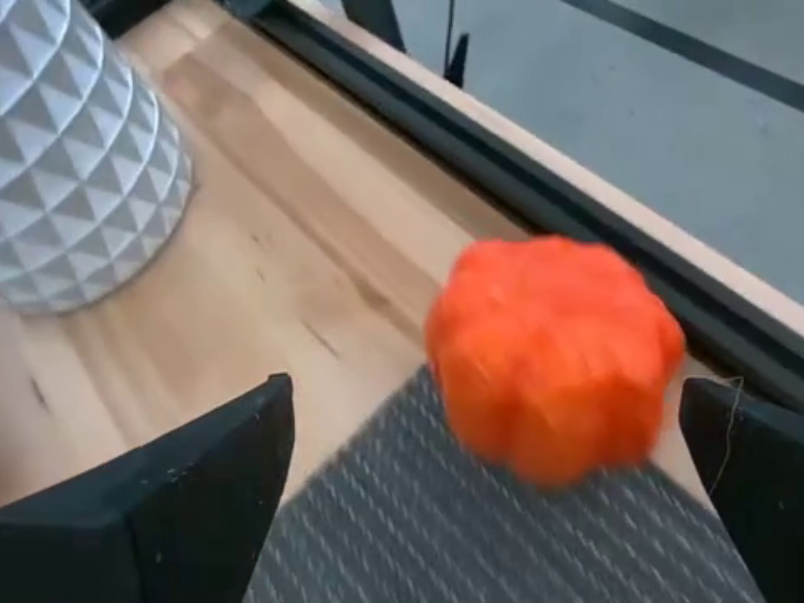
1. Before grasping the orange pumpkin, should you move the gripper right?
yes
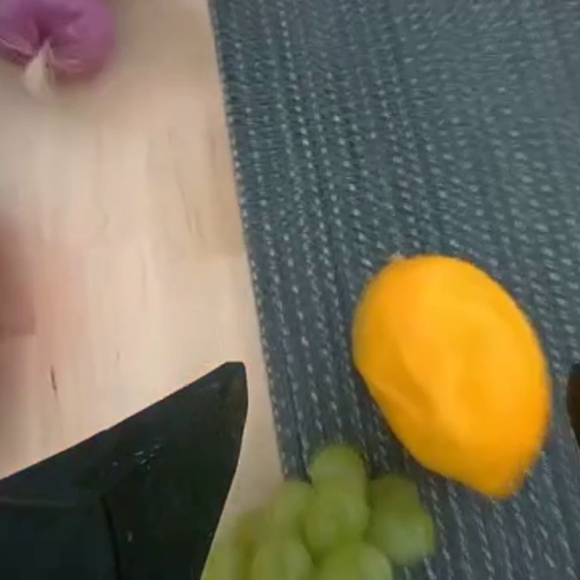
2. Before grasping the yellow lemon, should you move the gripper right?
yes
